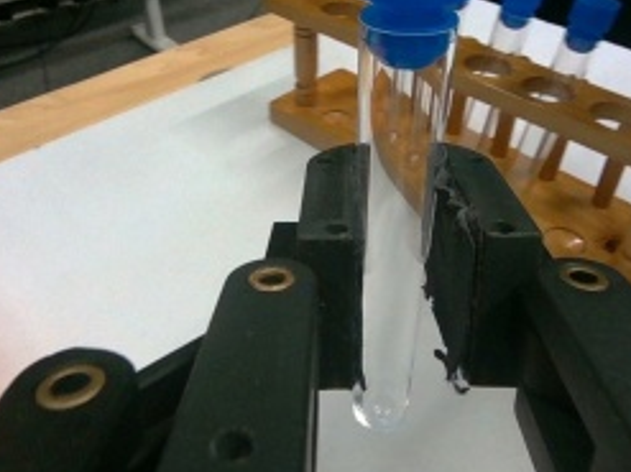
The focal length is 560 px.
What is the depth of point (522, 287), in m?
0.076
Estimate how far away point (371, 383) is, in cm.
10.1
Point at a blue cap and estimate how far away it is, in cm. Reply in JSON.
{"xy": [596, 6], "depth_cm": 20.5}
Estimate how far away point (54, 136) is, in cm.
38.0
